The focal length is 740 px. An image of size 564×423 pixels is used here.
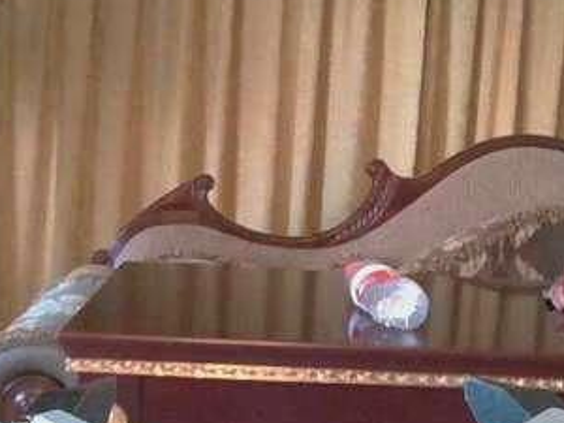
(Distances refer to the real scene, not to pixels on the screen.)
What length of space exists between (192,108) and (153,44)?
0.285 m

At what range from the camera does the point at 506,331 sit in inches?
35.52

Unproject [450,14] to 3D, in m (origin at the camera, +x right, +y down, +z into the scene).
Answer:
(0.661, -0.779, 2.953)

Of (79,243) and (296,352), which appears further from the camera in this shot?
(79,243)

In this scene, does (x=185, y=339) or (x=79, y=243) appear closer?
(x=185, y=339)

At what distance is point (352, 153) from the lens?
9.613 feet

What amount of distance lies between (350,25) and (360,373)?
2.271 m

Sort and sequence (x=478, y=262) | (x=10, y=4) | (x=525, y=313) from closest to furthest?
(x=525, y=313), (x=478, y=262), (x=10, y=4)

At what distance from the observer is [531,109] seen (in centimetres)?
302.3

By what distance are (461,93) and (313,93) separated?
1.953 feet

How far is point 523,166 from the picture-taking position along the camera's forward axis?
2431mm

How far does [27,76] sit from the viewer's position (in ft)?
9.184

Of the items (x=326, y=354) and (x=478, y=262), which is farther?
(x=478, y=262)

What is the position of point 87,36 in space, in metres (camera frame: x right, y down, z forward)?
(-0.744, -0.668, 2.808)

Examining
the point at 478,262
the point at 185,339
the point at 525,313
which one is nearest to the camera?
the point at 185,339

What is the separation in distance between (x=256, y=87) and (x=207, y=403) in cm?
218.5

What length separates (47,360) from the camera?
149.1 cm

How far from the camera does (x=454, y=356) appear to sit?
2.677 feet

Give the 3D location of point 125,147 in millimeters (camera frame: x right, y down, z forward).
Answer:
(-610, -249, 2861)

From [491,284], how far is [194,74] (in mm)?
1930

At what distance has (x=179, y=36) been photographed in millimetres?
2840

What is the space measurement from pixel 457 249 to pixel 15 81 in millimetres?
1751

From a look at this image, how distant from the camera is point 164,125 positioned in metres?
2.865
